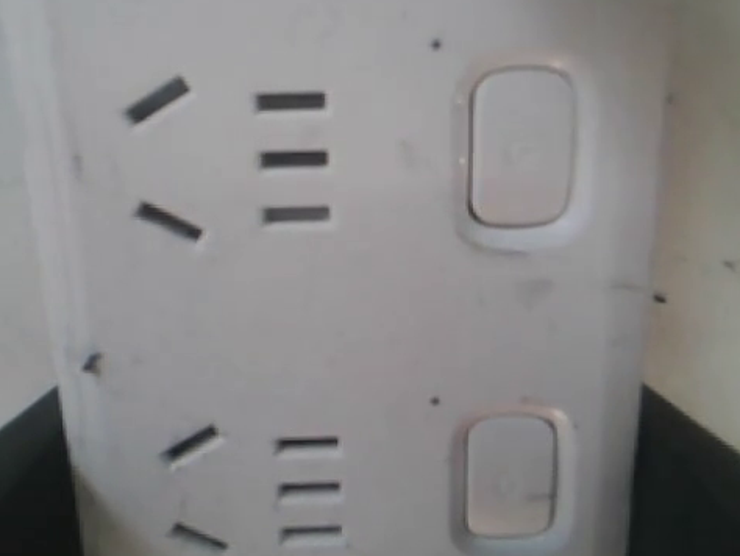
what's the real distance pixel (x=436, y=211) to the power strip @ (x=347, y=285) 1.1 cm
From the camera, how far is the power strip @ (x=347, y=285)? 7.5 cm
What's the camera depth reading for pixel (x=489, y=314)? 7.8 cm
